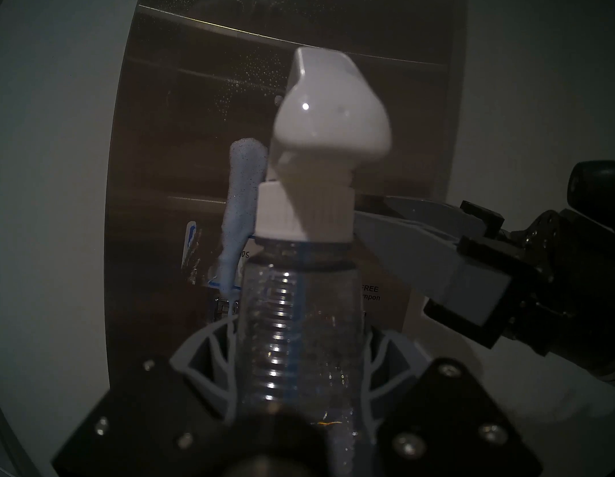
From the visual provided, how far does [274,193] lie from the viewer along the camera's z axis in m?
0.090

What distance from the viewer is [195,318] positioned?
0.260 meters

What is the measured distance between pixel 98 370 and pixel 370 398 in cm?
32.3

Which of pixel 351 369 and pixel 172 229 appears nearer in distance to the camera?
pixel 351 369

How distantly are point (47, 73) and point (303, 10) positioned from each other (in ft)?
0.831

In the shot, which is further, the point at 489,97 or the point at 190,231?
the point at 489,97

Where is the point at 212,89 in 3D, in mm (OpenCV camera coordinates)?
(-81, -128, 227)

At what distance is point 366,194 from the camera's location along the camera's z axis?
0.254 meters

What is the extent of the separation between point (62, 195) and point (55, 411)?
0.973 ft

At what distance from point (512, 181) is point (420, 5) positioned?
9.58 inches

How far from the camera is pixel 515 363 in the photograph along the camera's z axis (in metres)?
0.391

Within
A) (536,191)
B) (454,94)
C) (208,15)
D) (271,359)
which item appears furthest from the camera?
(536,191)

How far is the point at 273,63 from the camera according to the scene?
22.9 cm

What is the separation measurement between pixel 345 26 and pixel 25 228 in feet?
1.202

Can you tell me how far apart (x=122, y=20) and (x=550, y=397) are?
2.697 feet

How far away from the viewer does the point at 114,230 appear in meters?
0.236

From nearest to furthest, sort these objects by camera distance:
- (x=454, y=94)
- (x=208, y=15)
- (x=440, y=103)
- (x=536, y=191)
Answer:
(x=208, y=15)
(x=440, y=103)
(x=454, y=94)
(x=536, y=191)

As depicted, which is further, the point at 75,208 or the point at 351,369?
the point at 75,208

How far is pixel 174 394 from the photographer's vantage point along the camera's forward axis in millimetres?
66

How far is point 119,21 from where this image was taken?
0.679ft

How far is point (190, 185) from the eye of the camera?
239 millimetres

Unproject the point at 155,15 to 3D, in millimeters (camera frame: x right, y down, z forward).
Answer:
(-135, -200, 209)

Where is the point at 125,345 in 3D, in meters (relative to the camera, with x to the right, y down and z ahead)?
(-0.182, 0.108, 0.256)
